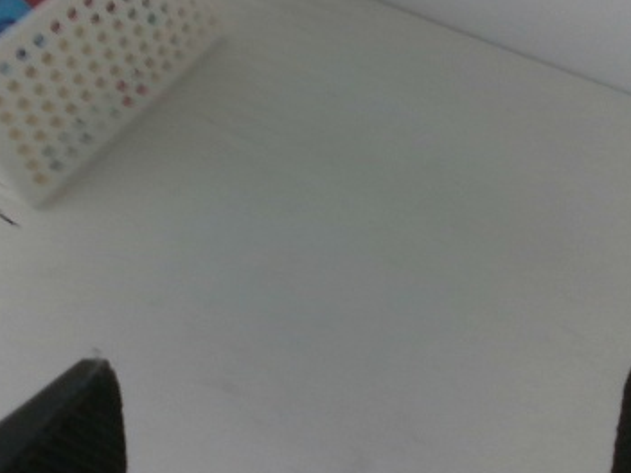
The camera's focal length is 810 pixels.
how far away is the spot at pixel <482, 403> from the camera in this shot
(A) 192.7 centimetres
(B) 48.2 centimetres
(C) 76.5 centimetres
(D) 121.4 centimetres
B
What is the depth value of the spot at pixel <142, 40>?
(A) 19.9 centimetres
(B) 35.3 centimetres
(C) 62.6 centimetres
C
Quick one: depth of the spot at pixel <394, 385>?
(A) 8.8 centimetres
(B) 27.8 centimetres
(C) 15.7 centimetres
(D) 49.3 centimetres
D
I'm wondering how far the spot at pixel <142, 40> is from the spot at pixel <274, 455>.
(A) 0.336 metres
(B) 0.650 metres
A
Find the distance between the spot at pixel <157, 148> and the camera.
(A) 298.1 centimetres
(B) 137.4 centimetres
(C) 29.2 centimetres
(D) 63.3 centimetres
D
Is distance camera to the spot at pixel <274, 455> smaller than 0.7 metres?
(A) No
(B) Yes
B
